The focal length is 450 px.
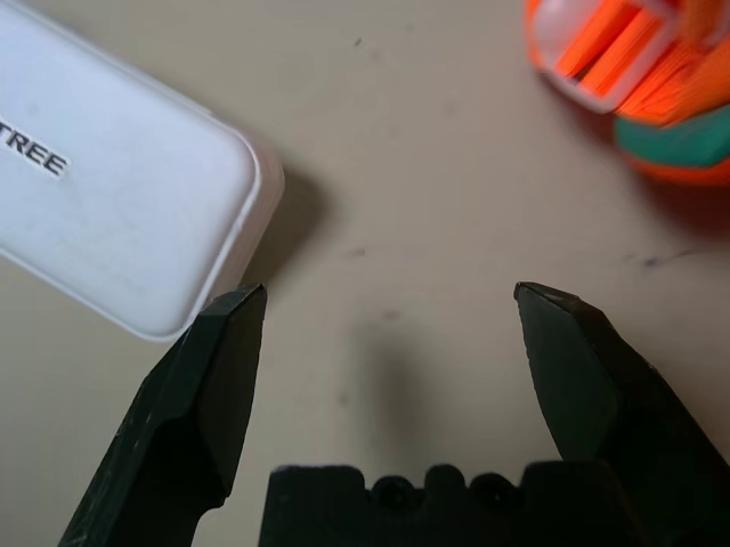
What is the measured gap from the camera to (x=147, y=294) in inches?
6.77

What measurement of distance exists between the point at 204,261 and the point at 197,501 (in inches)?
3.98

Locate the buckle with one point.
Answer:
(599, 51)

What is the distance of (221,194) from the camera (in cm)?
16.8

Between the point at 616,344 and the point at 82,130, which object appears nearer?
the point at 616,344

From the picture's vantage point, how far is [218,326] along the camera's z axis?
0.10 m

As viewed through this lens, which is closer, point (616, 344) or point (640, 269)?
point (616, 344)

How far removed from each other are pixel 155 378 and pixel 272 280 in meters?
0.11

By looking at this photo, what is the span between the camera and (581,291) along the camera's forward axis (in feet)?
0.51

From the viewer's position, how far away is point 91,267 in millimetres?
175

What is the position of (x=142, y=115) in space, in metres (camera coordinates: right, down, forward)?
(-0.082, -0.060, 0.169)

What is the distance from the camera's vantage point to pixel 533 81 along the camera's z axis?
0.18 m

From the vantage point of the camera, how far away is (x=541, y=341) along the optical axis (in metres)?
0.11

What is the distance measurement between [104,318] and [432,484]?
196 millimetres

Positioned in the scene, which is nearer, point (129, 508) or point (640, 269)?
point (129, 508)

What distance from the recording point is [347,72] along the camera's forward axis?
0.659 ft

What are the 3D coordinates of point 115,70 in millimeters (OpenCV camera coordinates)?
(-93, -78, 171)

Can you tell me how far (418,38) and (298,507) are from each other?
0.638 ft
